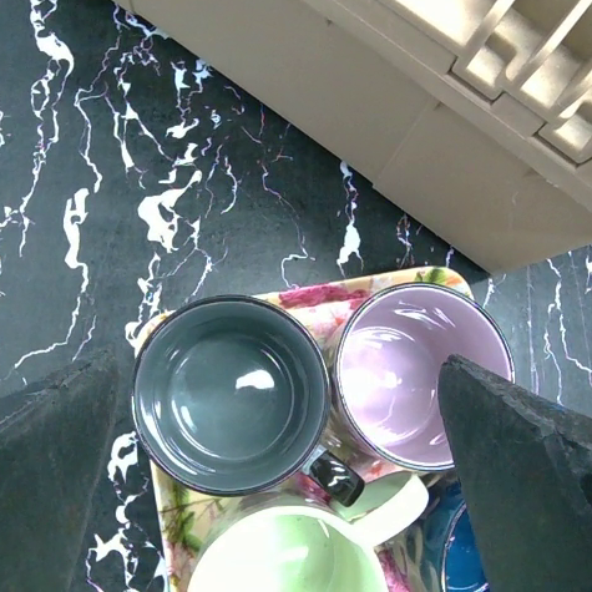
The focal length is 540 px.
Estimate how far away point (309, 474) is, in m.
0.245
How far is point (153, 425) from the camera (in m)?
0.260
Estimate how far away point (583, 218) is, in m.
0.242
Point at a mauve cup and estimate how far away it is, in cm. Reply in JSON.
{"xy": [418, 323], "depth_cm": 29.4}
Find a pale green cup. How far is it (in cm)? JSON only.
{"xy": [289, 545], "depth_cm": 25.8}
